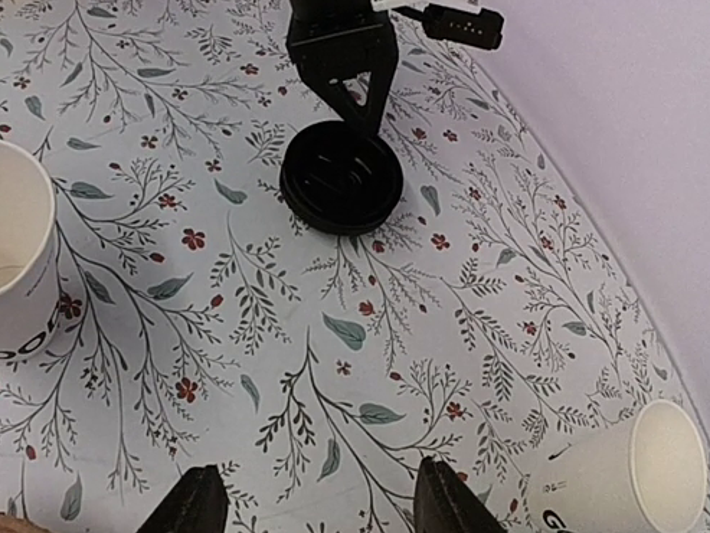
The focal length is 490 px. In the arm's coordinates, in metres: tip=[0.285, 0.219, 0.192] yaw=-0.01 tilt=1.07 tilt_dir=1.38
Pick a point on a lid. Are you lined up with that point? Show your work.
Lid: at (342, 179)
Going straight down, the gripper lands at: (211, 511)
Error right in the picture ≈ 0.077 m
Error up in the picture ≈ 0.232 m
Picture right, in the arm's axes = (cos(yaw), sin(yaw)) = (cos(-0.01), sin(-0.01)) = (1.000, -0.010)
Picture up, in the arm's axes = (-sin(yaw), cos(yaw)) = (0.010, 1.000)
Move = error right × picture right + error up × picture up = 0.077 × (1.000, -0.010) + 0.232 × (0.010, 1.000) = (0.079, 0.231) m
Target = tip + move = (0.285, 0.219) + (0.079, 0.231) = (0.364, 0.450) m
Length of the move = √(0.079² + 0.231²) = 0.244 m
Lined up (within 0.02 m)? 0.244 ≥ 0.02, so no
